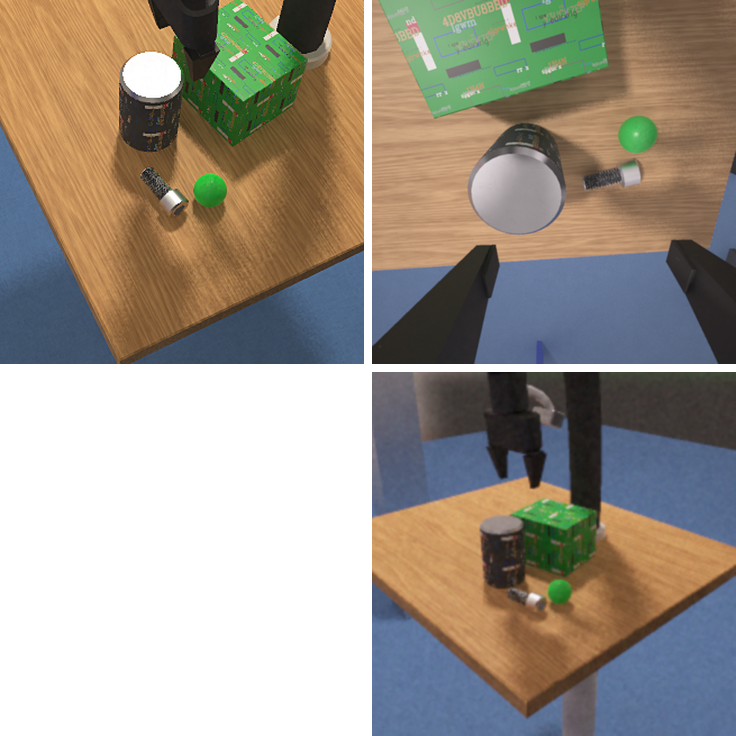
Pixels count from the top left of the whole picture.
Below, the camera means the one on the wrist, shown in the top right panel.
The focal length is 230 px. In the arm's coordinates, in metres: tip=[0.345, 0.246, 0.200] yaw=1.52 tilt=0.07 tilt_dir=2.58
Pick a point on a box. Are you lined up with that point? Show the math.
Box: pixel (495, 46)
Spot straight below the gripper: (558, 144)
Gap right in the picture ≈ -0.044 m
Gap up in the picture ≈ 0.088 m
Picture right, in the arm's axes = (cos(yaw), sin(yaw)) = (cos(1.52), sin(1.52)) = (0.051, 0.999)
Picture up, in the arm's axes = (-sin(yaw), cos(yaw)) = (-0.999, 0.051)
Move = gap right · picture right + gap up · picture up = -0.044 · (0.051, 0.999) + 0.088 · (-0.999, 0.051) = (-0.090, -0.039) m
Goal = tip + move = (0.345, 0.246) + (-0.090, -0.039) = (0.255, 0.207) m
Length of the move = √((-0.090)² + (-0.039)²) = 0.098 m
Lined up (within 0.02 m)? 0.098 ≥ 0.02, so no
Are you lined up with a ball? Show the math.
Ball: pixel (637, 134)
Spot straight below the gripper: (558, 144)
Gap right in the picture ≈ 0.076 m
Gap up in the picture ≈ 0.017 m
Picture right, in the arm's axes = (cos(yaw), sin(yaw)) = (cos(1.52), sin(1.52)) = (0.051, 0.999)
Picture up, in the arm's axes = (-sin(yaw), cos(yaw)) = (-0.999, 0.051)
Move = gap right · picture right + gap up · picture up = 0.076 · (0.051, 0.999) + 0.017 · (-0.999, 0.051) = (-0.013, 0.077) m
Goal = tip + move = (0.345, 0.246) + (-0.013, 0.077) = (0.332, 0.323) m
Length of the move = √((-0.013)² + 0.077²) = 0.078 m
Lined up (within 0.02 m)? 0.078 ≥ 0.02, so no
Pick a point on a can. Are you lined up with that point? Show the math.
Can: pixel (518, 181)
Spot straight below the gripper: (558, 144)
Gap right in the picture ≈ -0.034 m
Gap up in the picture ≈ 0.001 m
Picture right, in the arm's axes = (cos(yaw), sin(yaw)) = (cos(1.52), sin(1.52)) = (0.051, 0.999)
Picture up, in the arm's axes = (-sin(yaw), cos(yaw)) = (-0.999, 0.051)
Move = gap right · picture right + gap up · picture up = -0.034 · (0.051, 0.999) + 0.001 · (-0.999, 0.051) = (-0.003, -0.034) m
Goal = tip + move = (0.345, 0.246) + (-0.003, -0.034) = (0.342, 0.212) m
Length of the move = √((-0.003)² + (-0.034)²) = 0.034 m
Lined up (within 0.02 m)? 0.034 ≥ 0.02, so no
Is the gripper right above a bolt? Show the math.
Bolt: pixel (620, 174)
Spot straight below the gripper: (558, 144)
Gap right in the picture ≈ 0.069 m
Gap up in the picture ≈ -0.032 m
Picture right, in the arm's axes = (cos(yaw), sin(yaw)) = (cos(1.52), sin(1.52)) = (0.051, 0.999)
Picture up, in the arm's axes = (-sin(yaw), cos(yaw)) = (-0.999, 0.051)
Move = gap right · picture right + gap up · picture up = 0.069 · (0.051, 0.999) + (-0.032) · (-0.999, 0.051) = (0.035, 0.067) m
Goal = tip + move = (0.345, 0.246) + (0.035, 0.067) = (0.380, 0.313) m
Length of the move = √(0.035² + 0.067²) = 0.076 m
Lined up (within 0.02 m)? 0.076 ≥ 0.02, so no
